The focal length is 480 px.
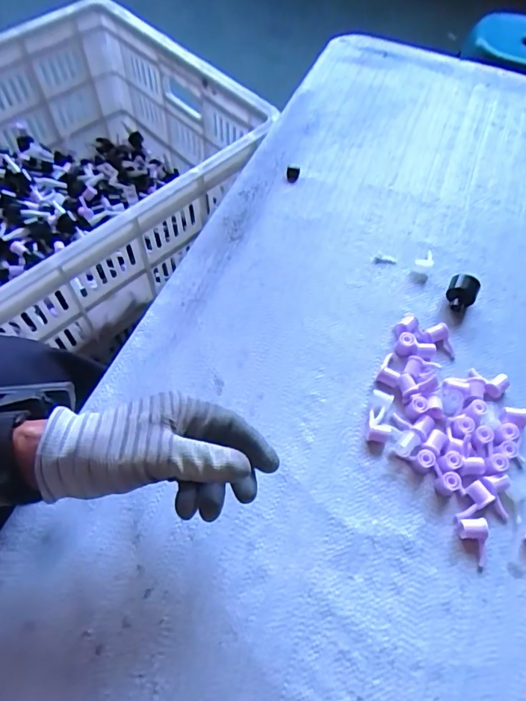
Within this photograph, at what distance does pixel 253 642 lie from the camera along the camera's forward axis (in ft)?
1.191

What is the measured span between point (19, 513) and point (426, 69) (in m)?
0.787

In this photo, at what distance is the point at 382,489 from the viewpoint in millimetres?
425

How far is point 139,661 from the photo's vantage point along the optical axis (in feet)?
1.168

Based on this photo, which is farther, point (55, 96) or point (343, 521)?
point (55, 96)

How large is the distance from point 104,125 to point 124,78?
4.14 inches

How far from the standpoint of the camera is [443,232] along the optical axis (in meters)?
0.566

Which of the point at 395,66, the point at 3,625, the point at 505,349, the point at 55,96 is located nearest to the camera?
the point at 3,625

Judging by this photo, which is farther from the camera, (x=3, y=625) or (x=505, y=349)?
(x=505, y=349)

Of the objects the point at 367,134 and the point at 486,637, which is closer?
the point at 486,637

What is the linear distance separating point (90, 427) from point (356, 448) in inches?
9.47

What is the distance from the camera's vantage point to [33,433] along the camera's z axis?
1.025 feet

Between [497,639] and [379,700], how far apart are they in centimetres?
10.4

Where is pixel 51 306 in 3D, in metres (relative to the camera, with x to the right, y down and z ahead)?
(-0.276, -0.057, 0.624)

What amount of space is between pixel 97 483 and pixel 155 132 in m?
0.805

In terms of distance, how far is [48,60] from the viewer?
84.3 centimetres

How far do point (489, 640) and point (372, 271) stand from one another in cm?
36.0

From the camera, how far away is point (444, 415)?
0.454 meters

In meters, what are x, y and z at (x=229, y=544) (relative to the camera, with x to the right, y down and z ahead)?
(-0.028, 0.162, 0.398)

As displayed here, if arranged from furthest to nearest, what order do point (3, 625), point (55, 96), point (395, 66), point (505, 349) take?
point (55, 96)
point (395, 66)
point (505, 349)
point (3, 625)

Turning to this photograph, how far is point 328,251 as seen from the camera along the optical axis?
1.801 feet

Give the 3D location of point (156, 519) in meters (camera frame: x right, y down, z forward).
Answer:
(-0.091, 0.144, 0.407)

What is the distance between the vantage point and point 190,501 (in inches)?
13.58
